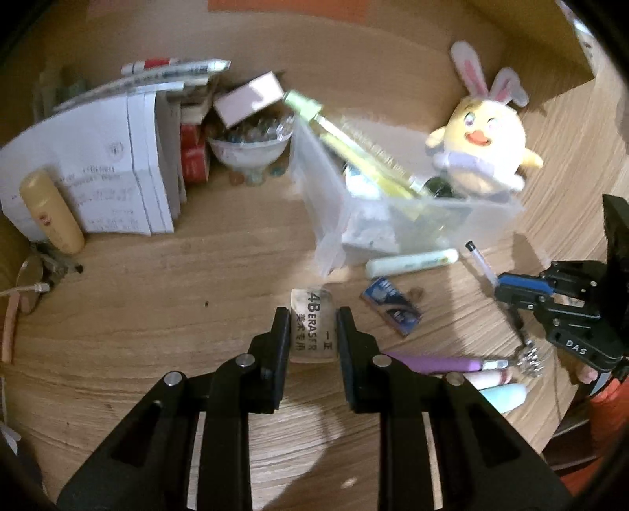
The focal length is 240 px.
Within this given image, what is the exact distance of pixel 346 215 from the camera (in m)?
0.149

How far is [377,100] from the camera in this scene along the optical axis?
0.318 m

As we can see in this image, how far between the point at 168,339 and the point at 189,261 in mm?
70

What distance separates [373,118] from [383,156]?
189mm

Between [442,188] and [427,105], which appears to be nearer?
[442,188]

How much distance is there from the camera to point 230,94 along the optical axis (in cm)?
20.2

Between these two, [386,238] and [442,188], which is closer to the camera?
[386,238]

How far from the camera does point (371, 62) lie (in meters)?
0.265

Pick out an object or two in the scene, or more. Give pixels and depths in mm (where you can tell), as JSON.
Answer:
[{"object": "beige eraser", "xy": [312, 326], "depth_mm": 119}, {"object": "bowl", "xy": [249, 149], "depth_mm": 228}, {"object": "bin", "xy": [320, 212], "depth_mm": 195}, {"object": "plush chick", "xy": [483, 153], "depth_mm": 282}, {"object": "pen", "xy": [481, 263]}]

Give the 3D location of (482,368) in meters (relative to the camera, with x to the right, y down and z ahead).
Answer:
(0.136, 0.092, 0.143)

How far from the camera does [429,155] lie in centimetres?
32.6

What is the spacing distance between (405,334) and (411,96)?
1.228 ft

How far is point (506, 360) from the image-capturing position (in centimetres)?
14.6

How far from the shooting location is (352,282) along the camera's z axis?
0.647 ft

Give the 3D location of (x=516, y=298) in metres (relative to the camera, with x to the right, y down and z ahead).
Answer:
(0.174, 0.038, 0.152)

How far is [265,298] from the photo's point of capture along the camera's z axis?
0.176 meters

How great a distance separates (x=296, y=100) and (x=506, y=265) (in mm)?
329

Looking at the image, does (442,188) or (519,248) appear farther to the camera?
(519,248)
